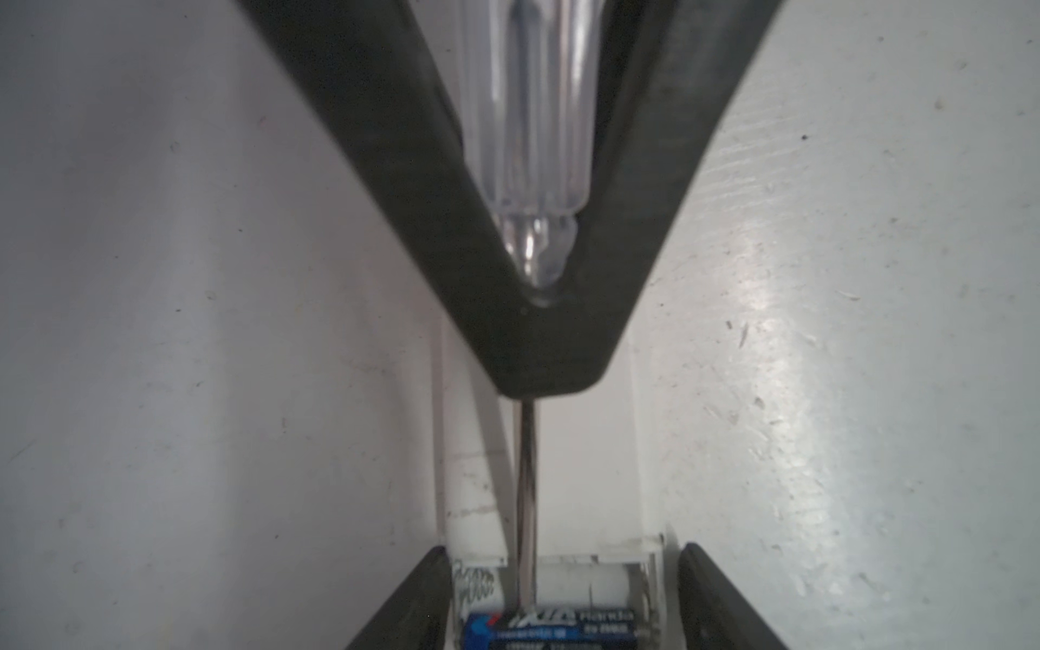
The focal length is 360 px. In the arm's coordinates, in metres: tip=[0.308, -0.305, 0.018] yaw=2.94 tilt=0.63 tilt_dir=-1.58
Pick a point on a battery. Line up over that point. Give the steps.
Battery: pixel (548, 627)
Spot straight below the gripper: (556, 566)
Error right in the picture ≈ 0.000 m
Error up in the picture ≈ -0.009 m
Picture right, in the arm's axes = (cos(yaw), sin(yaw)) = (cos(2.94), sin(2.94)) = (-0.980, 0.200)
Picture up, in the arm's axes = (-sin(yaw), cos(yaw)) = (-0.200, -0.980)
Move = error right · picture right + error up · picture up = 0.000 · (-0.980, 0.200) + (-0.009) · (-0.200, -0.980) = (0.002, 0.009) m
Goal = tip + move = (0.308, -0.305) + (0.002, 0.009) = (0.310, -0.296) m
Distance to move = √(0.002² + 0.009²) = 0.009 m
Lined up before the move (within 0.02 m)? 0.009 < 0.02, so yes
